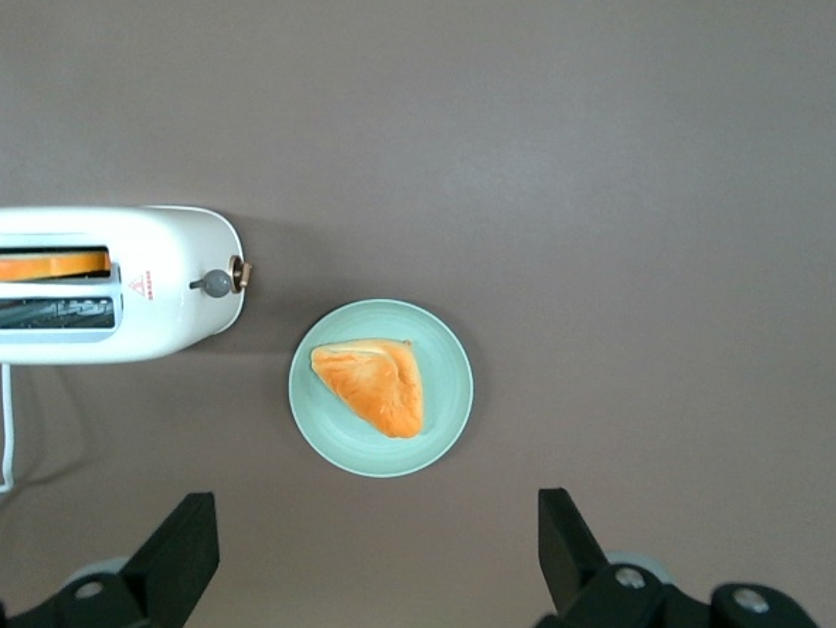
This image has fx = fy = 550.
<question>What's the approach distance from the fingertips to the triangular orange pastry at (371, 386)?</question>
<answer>39.9 cm.</answer>
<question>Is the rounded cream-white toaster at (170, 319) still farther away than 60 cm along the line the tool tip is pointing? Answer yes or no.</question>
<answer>No.</answer>
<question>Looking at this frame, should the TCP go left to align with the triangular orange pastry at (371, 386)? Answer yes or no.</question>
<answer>Yes.</answer>
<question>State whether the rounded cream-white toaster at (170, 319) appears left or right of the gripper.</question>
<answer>Left.</answer>
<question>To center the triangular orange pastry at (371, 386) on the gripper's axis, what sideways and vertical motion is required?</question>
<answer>3.9 cm to the left; 8.8 cm down.</answer>
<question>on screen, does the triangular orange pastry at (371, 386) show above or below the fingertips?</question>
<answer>Above.</answer>
